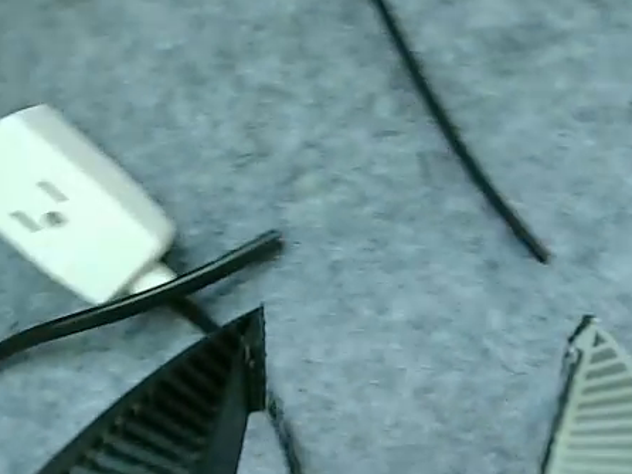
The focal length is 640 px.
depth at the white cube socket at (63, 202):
156 mm
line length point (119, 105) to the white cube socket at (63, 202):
32 mm
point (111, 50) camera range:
168 mm
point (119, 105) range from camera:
171 mm
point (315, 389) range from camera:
180 mm
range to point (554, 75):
152 mm
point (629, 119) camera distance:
152 mm
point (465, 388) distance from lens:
173 mm
